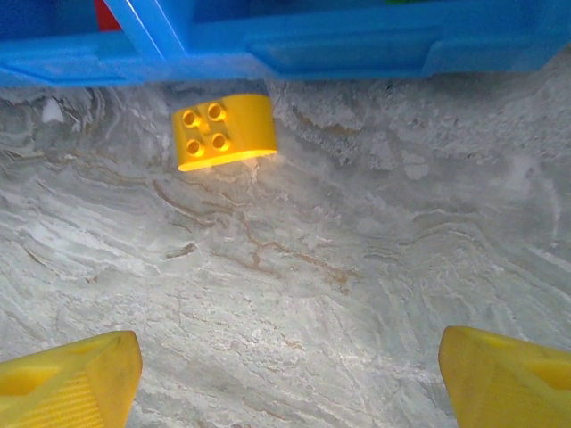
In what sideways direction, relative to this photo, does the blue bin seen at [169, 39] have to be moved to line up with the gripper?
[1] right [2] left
1
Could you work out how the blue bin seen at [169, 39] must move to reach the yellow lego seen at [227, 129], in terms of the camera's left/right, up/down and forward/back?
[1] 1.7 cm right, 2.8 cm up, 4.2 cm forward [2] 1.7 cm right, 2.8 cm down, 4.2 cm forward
2
